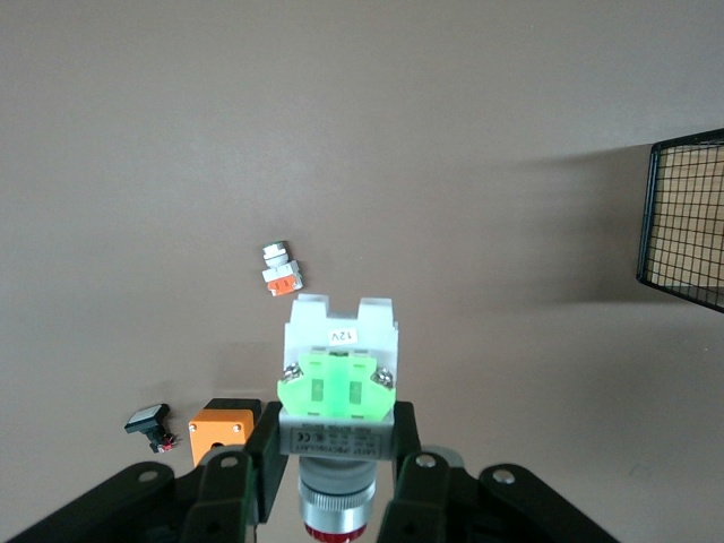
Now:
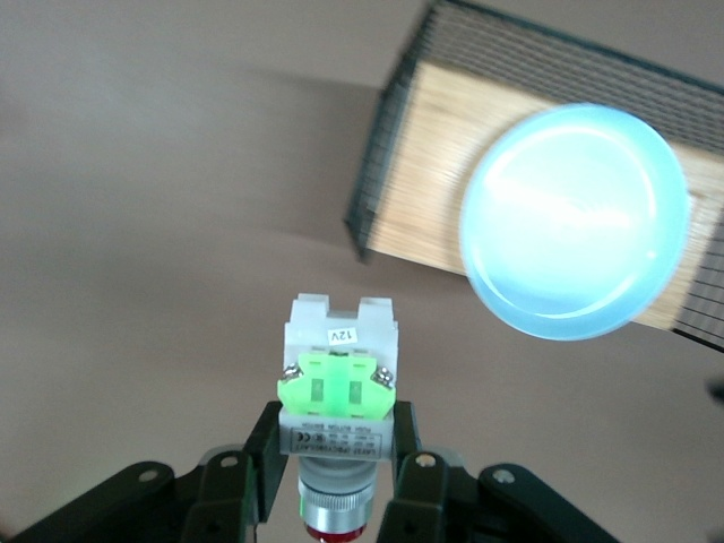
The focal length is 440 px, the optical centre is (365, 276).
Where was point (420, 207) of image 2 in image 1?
out of view
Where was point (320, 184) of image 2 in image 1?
[607, 250]
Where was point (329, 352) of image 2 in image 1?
moved
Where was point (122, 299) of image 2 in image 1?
[437, 393]
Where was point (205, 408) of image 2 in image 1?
hidden
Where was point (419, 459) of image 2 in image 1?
on the gripper
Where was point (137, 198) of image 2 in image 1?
[437, 303]
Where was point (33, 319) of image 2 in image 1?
hidden
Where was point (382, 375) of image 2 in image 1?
moved
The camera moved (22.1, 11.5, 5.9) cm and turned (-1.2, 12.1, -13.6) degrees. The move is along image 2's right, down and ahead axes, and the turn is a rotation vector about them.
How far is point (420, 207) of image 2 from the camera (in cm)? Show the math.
In image 1: out of view, so can't triangulate
Estimated depth ≈ 35.5 cm
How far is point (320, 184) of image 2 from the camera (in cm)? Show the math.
In image 1: (607, 250)
Lens distortion: small
Without the rotation = (607, 250) rotated by (1.2, -12.1, 13.6) degrees = (498, 286)
Disparity in x = 498 − 320 = 178 px
Pixels from centre = 498 − 365 = 133 px
Depth = (focal length × move right − pixels from centre × move ahead) ÷ disparity = (440 × 22.1 − 133 × 5.9) ÷ 178 = (9724 − 784.7) ÷ 178 = 8939.3 ÷ 178 = 50.2 cm
